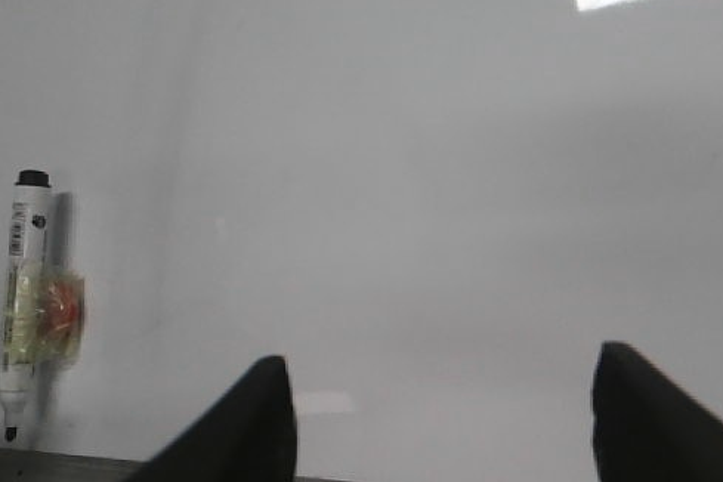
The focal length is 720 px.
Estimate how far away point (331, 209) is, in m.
0.324
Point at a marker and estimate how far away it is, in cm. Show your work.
Position in the image: (31, 191)
Endpoints: (8, 441), (34, 170)
Size in pixels = sqrt((34 - 8)^2 + (441 - 170)^2) = 272 px
Real size ≈ 11.4 cm
Distance = focal length * real size / size in pixels = 720 * 11.4 / 272 = 30.2 cm
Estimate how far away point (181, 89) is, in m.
0.360
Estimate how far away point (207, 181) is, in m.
0.350
